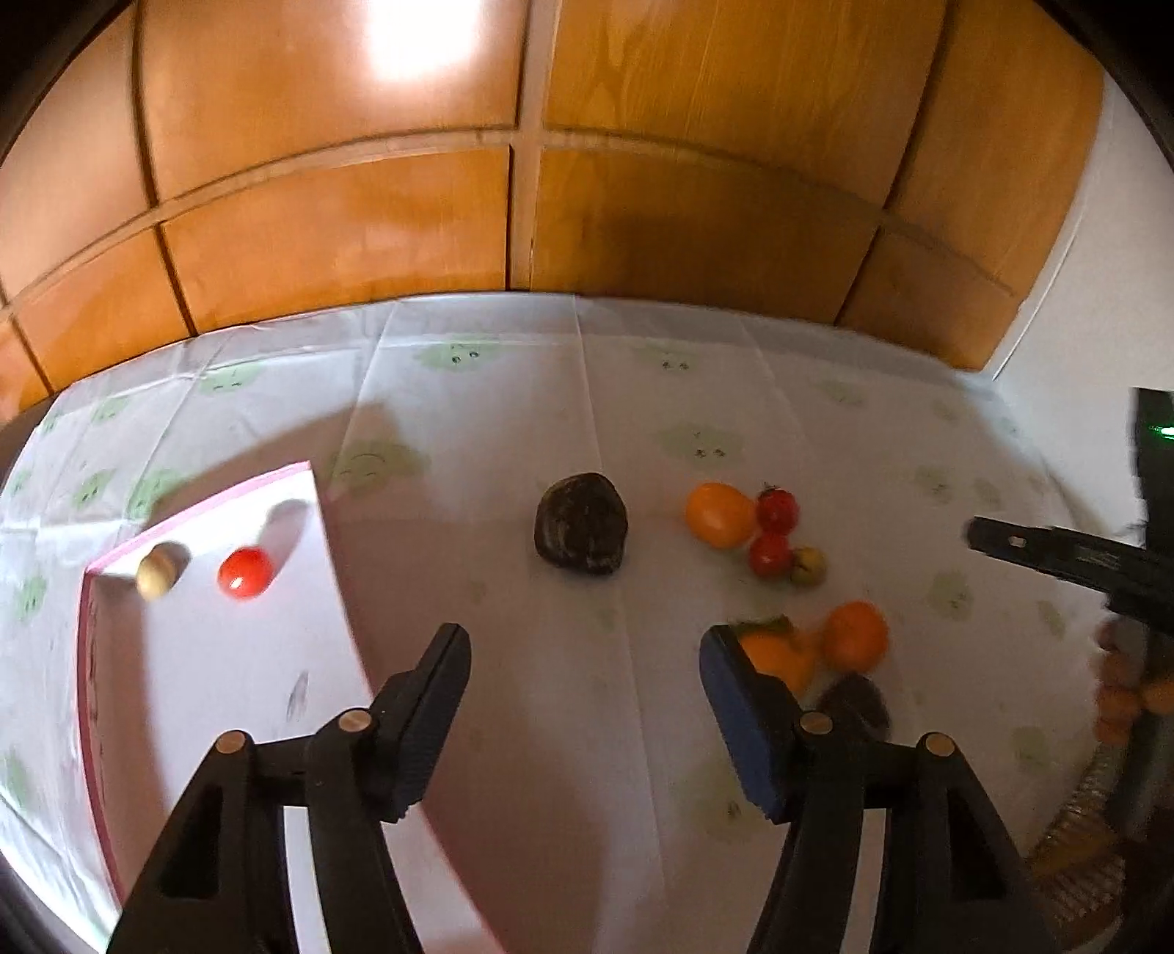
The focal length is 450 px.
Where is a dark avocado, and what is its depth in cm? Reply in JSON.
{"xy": [581, 522], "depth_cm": 21.6}
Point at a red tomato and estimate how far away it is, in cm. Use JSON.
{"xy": [246, 572], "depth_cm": 17.8}
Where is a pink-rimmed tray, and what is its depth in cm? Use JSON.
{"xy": [220, 697], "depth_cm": 15.5}
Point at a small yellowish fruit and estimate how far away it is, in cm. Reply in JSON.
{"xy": [808, 565], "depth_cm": 23.3}
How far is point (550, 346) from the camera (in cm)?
34.3
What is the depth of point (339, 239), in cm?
32.0
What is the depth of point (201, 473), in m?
0.23
